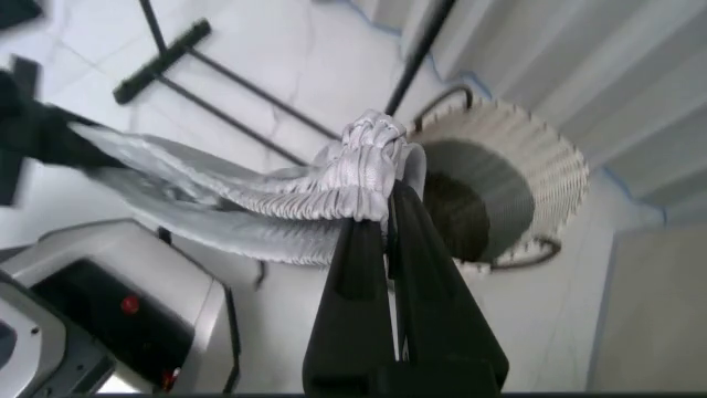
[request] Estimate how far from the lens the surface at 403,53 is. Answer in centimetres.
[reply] Maybe 134.7 centimetres.
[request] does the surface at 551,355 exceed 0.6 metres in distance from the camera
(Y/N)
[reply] Y
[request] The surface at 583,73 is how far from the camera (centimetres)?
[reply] Somewhere near 111.0 centimetres.
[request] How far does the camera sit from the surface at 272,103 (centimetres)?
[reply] Depth: 118.6 centimetres.
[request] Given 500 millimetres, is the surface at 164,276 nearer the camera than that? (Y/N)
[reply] N
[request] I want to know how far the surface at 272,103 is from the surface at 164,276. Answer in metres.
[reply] approx 0.688 metres
